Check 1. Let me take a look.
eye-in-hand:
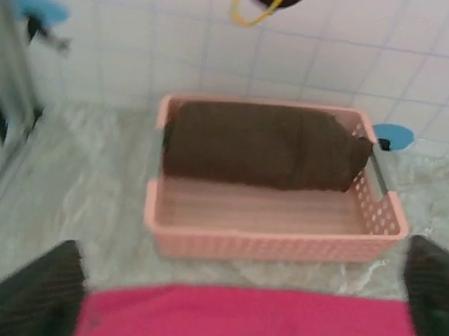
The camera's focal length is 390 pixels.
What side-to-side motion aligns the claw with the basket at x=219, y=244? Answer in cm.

2.3 centimetres left

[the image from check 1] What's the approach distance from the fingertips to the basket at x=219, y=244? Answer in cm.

26.0 centimetres

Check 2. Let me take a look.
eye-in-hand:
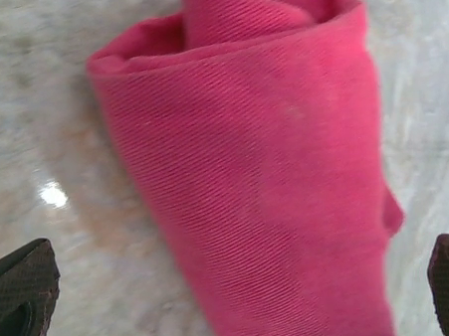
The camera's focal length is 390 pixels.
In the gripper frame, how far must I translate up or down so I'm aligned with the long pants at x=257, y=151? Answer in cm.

0.5 centimetres up

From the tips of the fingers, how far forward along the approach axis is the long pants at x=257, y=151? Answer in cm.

4.4 centimetres

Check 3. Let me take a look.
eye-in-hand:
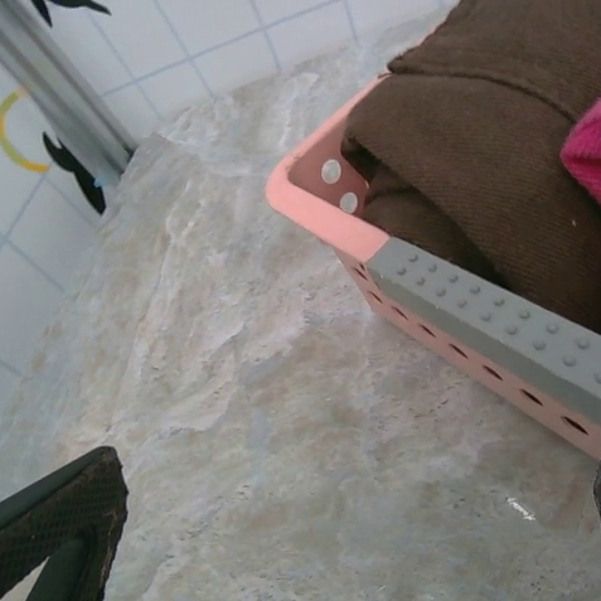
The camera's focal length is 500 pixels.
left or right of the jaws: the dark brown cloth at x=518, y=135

right

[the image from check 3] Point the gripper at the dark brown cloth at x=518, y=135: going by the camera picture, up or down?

up

